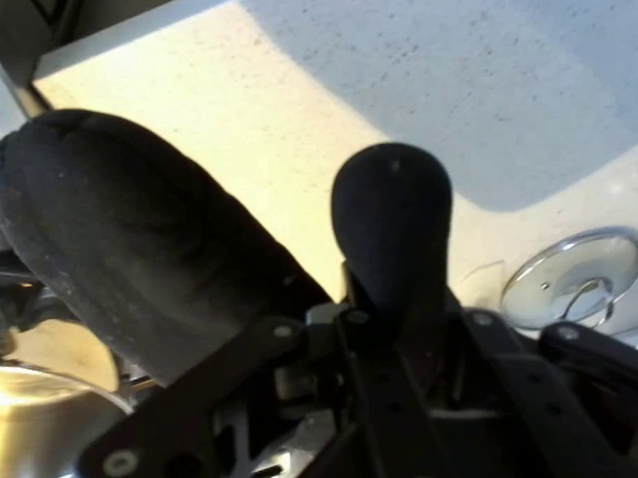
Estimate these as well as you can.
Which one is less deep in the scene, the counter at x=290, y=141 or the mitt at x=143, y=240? the mitt
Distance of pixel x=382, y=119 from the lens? 40.0 cm
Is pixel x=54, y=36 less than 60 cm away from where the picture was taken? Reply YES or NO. YES
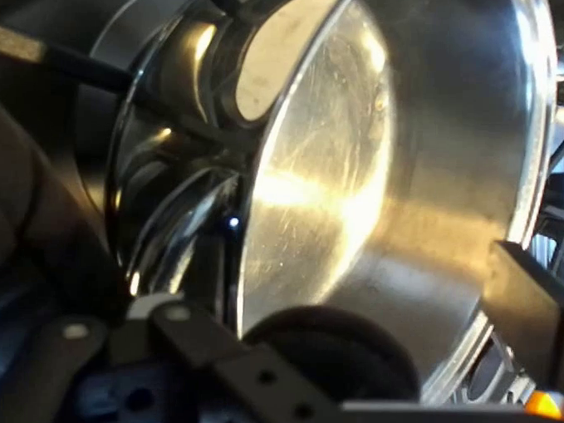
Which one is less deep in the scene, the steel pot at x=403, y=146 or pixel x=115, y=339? pixel x=115, y=339
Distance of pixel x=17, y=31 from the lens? 20.2 cm
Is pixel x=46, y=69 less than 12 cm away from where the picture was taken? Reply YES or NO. NO
